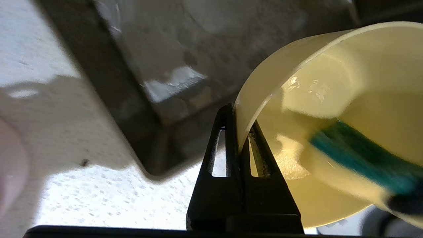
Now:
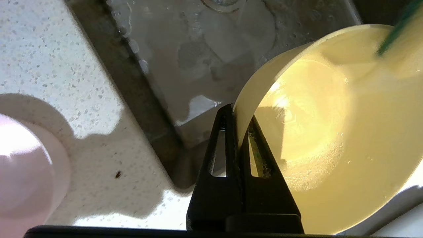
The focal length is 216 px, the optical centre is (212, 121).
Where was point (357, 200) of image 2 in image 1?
[328, 199]
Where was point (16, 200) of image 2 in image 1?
out of view
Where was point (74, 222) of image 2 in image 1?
[38, 213]
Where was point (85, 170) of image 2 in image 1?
[47, 158]
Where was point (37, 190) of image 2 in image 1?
out of view
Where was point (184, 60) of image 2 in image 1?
[161, 30]
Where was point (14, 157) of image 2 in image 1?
out of view
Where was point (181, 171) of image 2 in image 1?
[155, 155]
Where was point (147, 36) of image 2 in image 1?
out of view
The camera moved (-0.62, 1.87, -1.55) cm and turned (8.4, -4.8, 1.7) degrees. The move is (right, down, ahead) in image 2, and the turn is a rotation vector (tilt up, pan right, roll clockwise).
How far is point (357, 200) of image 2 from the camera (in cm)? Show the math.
Same point in image 1: (328, 199)
Lens distortion: small
Without the rotation = (328, 199) rotated by (-8.4, 4.8, -1.7) degrees = (365, 238)
Disparity in y = 238 - 200 = 38 px
Pixels from centre = 238 - 121 = 117 px
Depth = (focal length * move down - pixels from centre * move ahead) / disparity = (216 * 1.87 - 117 * (-1.55)) / 38 = (403.92 - (-181.35)) / 38 = 585.27 / 38 = 15.4 cm
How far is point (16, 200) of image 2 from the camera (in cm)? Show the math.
Same point in image 1: out of view, so can't triangulate
Estimated depth ~ 20.4 cm
